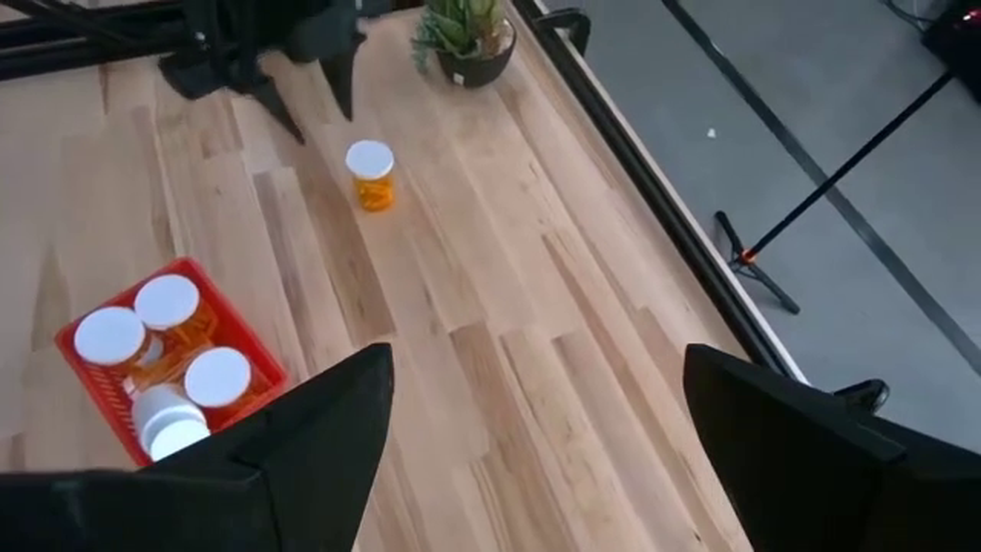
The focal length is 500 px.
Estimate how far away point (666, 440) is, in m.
0.458
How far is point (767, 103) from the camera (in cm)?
195.4
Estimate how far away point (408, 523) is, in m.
0.404
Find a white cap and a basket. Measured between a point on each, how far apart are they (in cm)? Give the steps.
White cap: pixel (169, 298), depth ≈ 36.1 cm
Basket: pixel (100, 377), depth ≈ 37.3 cm
Offset across the image ≈ 8.6 cm
Depth offset = 37.3 - 36.1 = 1.2 cm
Total distance = √(offset across the image² + depth offset²) = √(8.6² + 1.2²) = 8.7 cm
